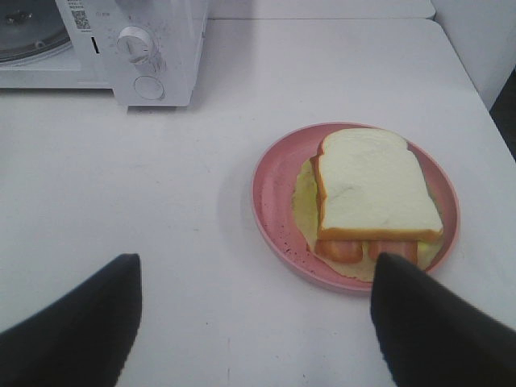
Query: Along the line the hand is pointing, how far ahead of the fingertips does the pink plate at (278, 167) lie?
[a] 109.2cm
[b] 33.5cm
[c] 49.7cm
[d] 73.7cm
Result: [b]
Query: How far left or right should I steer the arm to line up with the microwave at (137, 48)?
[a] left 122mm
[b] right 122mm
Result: [a]
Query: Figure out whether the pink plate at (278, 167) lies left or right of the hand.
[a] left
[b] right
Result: [b]
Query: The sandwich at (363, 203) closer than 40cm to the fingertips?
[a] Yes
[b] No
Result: [a]
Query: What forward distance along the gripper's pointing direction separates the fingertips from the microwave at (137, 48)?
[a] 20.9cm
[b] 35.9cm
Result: [b]
